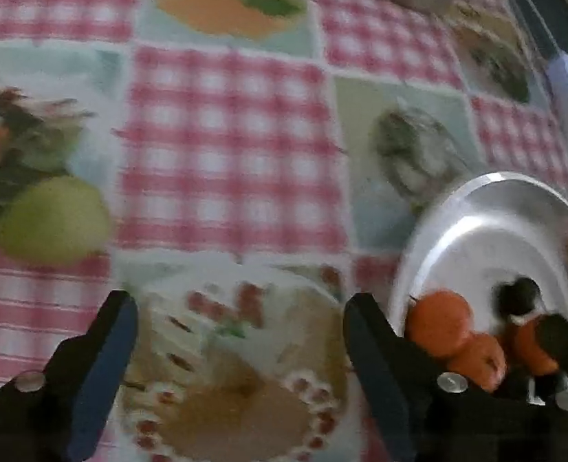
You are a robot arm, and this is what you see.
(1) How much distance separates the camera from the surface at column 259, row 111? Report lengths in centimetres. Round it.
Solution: 23 centimetres.
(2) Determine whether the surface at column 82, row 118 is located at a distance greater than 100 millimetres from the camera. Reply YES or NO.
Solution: YES.
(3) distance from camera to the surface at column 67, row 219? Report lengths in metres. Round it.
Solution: 0.15 metres.
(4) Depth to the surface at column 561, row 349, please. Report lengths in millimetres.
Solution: 160 millimetres.
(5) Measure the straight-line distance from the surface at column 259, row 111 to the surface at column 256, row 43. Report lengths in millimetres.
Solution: 50 millimetres.
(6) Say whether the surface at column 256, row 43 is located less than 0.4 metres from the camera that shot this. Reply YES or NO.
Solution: YES.
